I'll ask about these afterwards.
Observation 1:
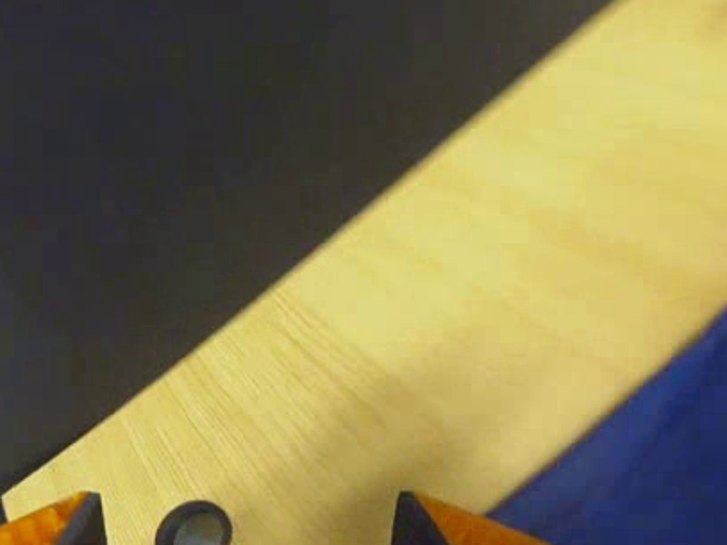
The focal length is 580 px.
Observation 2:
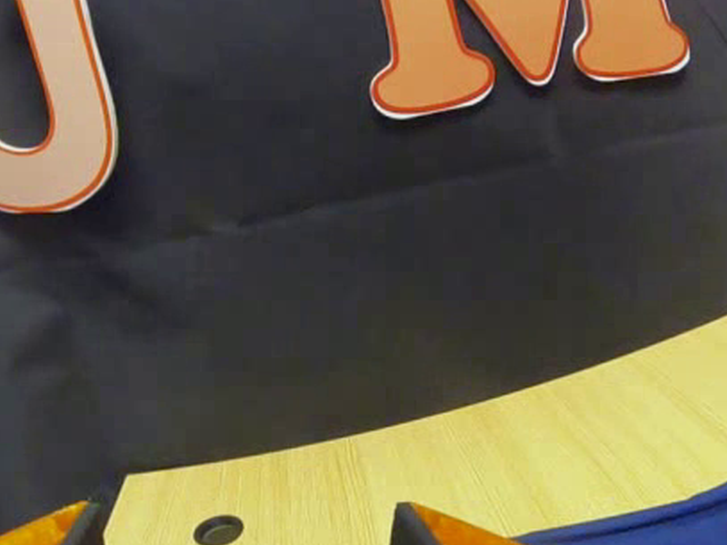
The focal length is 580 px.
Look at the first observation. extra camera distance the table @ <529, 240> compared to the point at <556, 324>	1.4 inches
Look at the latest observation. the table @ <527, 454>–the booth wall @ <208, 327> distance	15.4 inches
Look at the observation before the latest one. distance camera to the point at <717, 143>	10.3 inches
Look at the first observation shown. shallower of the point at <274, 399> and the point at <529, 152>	the point at <274, 399>
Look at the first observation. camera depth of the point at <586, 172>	11.1 inches
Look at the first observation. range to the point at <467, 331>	9.5 inches
